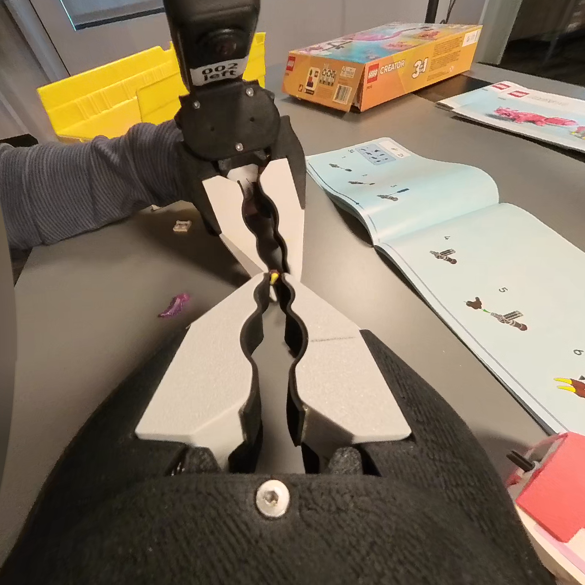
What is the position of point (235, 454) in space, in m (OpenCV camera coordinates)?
(-0.031, 0.089, 0.150)

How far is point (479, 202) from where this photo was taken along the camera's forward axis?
270 millimetres

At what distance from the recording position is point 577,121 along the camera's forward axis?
362 millimetres

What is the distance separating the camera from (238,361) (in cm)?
8.2

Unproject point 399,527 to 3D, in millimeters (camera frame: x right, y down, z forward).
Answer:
(17, 39, 46)

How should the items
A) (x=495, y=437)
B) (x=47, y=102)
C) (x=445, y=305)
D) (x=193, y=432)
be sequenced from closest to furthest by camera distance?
(x=193, y=432)
(x=495, y=437)
(x=445, y=305)
(x=47, y=102)

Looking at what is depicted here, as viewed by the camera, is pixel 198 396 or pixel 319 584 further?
pixel 198 396

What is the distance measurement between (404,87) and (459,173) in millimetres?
297

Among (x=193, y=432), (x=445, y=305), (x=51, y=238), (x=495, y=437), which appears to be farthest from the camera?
(x=51, y=238)

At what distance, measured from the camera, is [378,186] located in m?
0.294

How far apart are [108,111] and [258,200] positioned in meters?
0.421

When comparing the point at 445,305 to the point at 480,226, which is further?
the point at 480,226

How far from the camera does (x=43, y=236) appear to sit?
0.294 m

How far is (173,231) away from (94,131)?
308 millimetres

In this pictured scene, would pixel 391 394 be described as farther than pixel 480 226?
No

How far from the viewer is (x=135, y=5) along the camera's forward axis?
6.918ft

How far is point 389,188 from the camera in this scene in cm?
28.5

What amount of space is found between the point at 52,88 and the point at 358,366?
562 millimetres

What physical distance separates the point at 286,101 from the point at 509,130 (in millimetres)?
367

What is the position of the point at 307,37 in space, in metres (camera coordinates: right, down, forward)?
(0.119, -2.189, 2.542)

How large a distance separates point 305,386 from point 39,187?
348 millimetres

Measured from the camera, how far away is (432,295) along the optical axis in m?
0.210

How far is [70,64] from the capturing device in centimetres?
212.2
